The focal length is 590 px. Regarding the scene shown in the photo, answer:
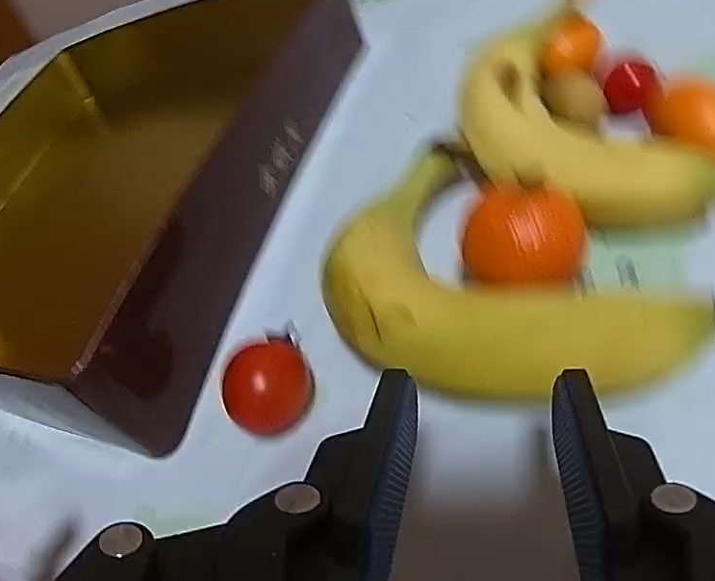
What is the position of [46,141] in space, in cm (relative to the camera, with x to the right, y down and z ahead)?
(-26.0, -11.0, 42.5)

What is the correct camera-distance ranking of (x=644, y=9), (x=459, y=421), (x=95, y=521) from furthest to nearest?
1. (x=644, y=9)
2. (x=95, y=521)
3. (x=459, y=421)

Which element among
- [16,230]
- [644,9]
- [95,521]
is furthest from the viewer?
[16,230]

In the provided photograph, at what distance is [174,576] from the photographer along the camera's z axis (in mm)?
76

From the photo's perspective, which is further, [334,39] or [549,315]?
[334,39]

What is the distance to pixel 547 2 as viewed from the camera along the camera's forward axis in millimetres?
296

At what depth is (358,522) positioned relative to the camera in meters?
0.079

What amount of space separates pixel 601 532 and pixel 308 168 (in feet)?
0.755

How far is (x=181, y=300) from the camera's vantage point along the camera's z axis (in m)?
0.205

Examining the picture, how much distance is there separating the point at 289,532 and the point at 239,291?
16.7cm

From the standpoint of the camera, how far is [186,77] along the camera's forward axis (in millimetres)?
399

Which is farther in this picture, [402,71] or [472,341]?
[402,71]

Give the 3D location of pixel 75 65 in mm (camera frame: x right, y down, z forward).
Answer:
(-246, -176, 432)

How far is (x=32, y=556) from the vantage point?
19.7cm

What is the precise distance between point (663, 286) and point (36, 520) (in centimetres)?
25.6

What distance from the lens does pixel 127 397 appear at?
7.20 inches

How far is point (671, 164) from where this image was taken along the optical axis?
16.4 cm

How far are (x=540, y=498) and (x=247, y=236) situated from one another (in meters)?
0.154

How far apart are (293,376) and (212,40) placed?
0.293 meters

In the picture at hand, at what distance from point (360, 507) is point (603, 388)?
0.285 feet

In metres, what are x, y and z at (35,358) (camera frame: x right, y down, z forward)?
(-0.166, 0.037, 0.268)

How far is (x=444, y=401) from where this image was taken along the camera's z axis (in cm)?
17.6

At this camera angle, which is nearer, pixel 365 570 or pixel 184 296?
pixel 365 570
